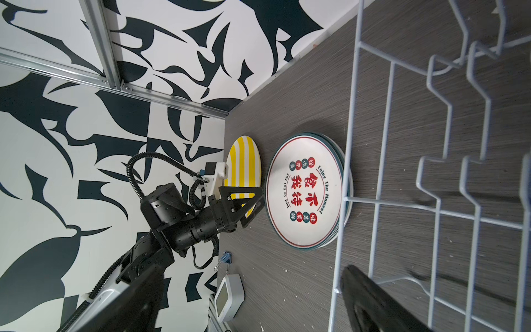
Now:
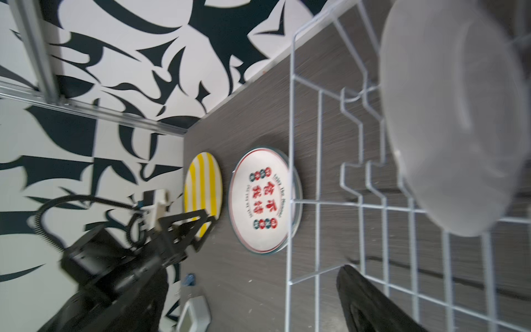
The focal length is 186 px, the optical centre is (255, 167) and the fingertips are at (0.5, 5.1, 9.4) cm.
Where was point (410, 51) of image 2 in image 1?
out of view
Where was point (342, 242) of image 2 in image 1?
[402, 250]
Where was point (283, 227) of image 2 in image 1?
[324, 224]
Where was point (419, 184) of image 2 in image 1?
out of view
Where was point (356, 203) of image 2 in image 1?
[431, 208]
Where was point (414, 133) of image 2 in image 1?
out of view
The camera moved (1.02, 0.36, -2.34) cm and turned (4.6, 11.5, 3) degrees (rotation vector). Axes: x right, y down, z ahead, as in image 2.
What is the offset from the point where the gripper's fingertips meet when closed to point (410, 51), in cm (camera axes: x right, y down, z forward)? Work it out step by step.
In image 1: out of view, so can't triangulate
Depth ≈ 10.7 cm
Right of the camera ≈ 8.9 cm
Down from the camera ≈ -6.3 cm
Offset = (right, down, depth) - fingertips = (8.9, -6.3, 10.7) - (0.5, 5.1, 9.4) = (8.4, -11.4, 1.3) cm
Between the fingers? no
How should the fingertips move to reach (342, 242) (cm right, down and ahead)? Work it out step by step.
In image 1: (402, 250)
Lens distortion: small
With the camera's turn undone = (402, 250) rotated by (-4.6, -11.5, -3) degrees = (357, 250)
Disparity in x = 357 - 342 = 15 px
Pixels from centre = 357 - 255 = 102 px
Depth = (focal length · move right - pixels from centre · move ahead) / disparity = (186 · 1.02 - 102 · (-2.34)) / 15 = (189.72 - (-238.68)) / 15 = 428.4 / 15 = 28.6 cm
Right of the camera ≈ 13.3 cm
Down from the camera ≈ 10.7 cm
Offset = (right, down, depth) - fingertips = (13.3, 10.7, 28.6) - (0.5, 5.1, 9.4) = (12.8, 5.6, 19.2) cm
Between the fingers? no
